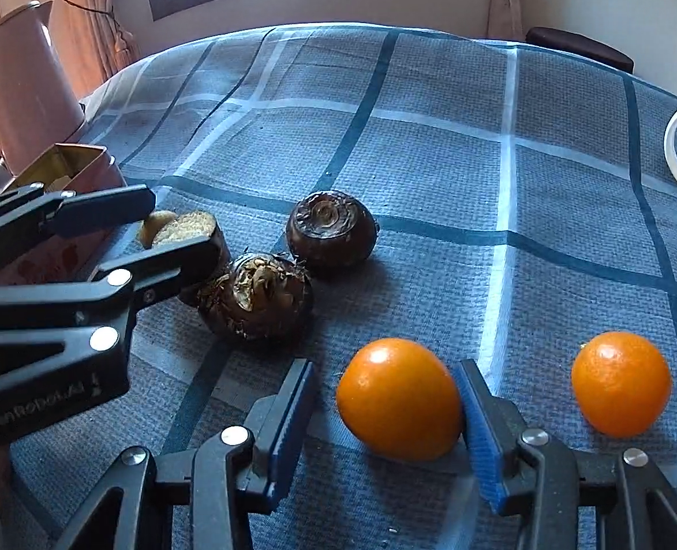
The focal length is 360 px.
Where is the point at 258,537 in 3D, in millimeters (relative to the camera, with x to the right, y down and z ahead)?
(-29, 84, 90)

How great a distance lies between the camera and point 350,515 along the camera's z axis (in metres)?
0.09

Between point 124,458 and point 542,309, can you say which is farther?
point 542,309

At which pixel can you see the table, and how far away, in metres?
(436,121), 0.225 metres

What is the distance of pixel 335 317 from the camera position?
0.14 metres

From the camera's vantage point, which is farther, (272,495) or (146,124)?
(146,124)

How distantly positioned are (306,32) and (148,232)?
0.798 feet

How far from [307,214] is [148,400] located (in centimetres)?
10.7

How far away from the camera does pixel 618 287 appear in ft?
0.43

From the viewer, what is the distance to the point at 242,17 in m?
0.97

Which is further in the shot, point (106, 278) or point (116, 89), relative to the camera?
point (116, 89)

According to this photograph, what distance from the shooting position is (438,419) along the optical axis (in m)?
0.09

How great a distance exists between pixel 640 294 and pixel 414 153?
157 mm

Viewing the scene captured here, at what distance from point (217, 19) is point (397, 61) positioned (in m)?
1.08

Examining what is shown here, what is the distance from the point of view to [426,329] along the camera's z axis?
0.436 feet

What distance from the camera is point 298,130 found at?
238mm

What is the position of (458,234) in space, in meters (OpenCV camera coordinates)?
(0.057, -0.019, 0.162)

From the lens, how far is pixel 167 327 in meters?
0.15
